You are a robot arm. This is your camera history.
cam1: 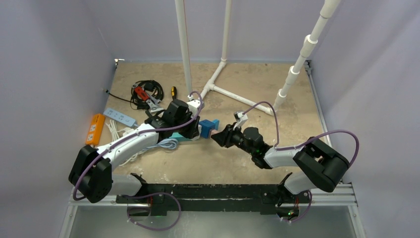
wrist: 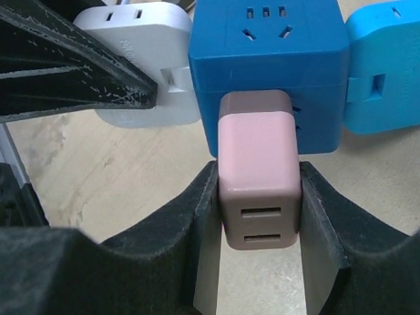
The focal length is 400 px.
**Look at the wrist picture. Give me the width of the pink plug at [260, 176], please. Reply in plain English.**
Looks like 1.0 inches.

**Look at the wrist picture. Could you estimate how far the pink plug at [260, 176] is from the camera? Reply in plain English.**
Looks like 4.7 inches.

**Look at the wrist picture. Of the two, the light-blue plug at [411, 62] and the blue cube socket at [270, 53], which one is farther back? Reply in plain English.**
It would be the light-blue plug.

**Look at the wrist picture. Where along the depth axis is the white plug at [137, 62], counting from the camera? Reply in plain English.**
It's roughly 6.8 inches from the lens.

